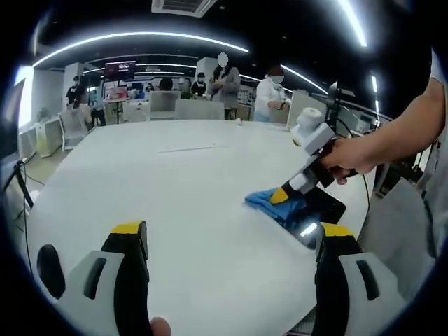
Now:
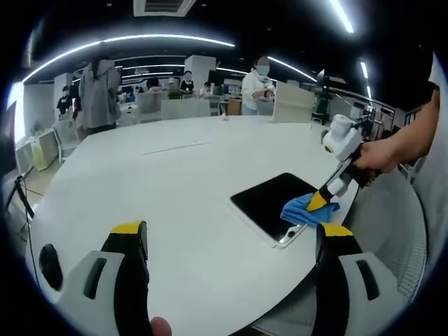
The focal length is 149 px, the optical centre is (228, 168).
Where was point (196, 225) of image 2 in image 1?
[224, 236]
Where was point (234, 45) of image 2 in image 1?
[248, 51]
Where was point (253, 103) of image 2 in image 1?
[267, 111]
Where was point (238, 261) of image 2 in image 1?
[272, 274]
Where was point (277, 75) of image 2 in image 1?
[289, 84]
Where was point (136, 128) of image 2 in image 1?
[146, 125]
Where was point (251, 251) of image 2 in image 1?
[284, 263]
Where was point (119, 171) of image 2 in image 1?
[130, 168]
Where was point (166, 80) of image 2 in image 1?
[177, 80]
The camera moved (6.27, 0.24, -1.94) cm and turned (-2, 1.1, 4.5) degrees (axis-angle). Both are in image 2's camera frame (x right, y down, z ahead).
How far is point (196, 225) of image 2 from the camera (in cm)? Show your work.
Same point in image 1: (224, 236)
Lens distortion: too large to triangulate
Depth ≈ 28.0 cm
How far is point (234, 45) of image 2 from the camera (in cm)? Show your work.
Same point in image 1: (248, 51)
Lens distortion: too large to triangulate
Depth ≈ 354.2 cm
